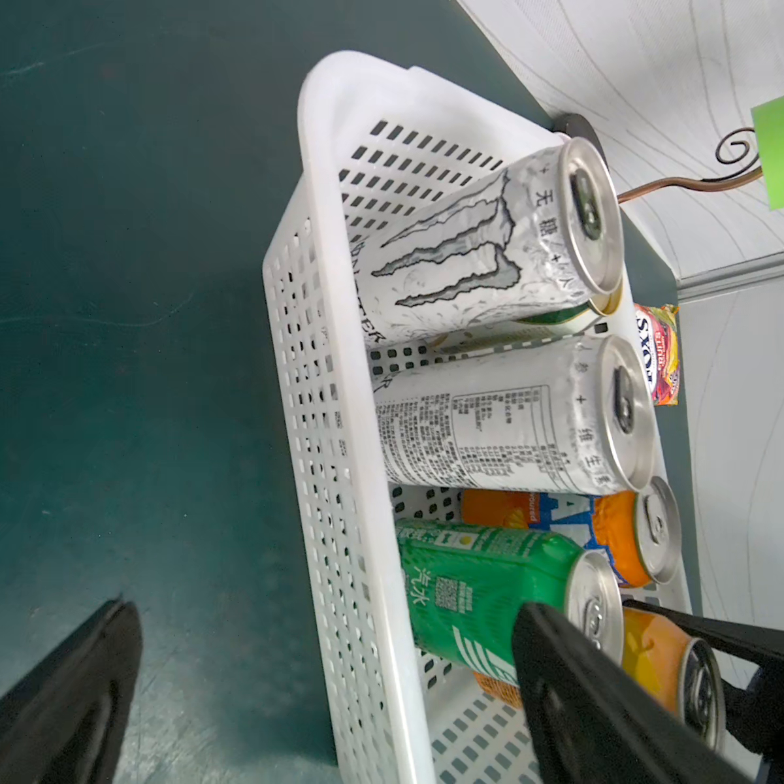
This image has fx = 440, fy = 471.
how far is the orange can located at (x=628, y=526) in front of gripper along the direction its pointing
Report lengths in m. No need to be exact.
roughly 0.11 m
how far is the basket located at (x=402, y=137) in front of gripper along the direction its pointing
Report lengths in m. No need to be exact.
roughly 0.16 m
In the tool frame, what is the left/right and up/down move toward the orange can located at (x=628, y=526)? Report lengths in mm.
right by 154 mm, then down by 77 mm
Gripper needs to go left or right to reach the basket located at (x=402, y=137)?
right
